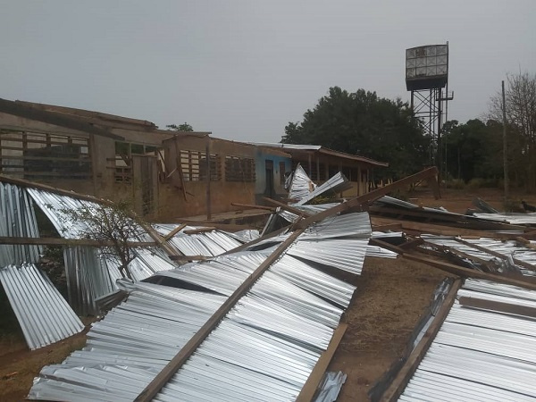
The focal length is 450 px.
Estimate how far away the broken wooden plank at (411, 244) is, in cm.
720.7
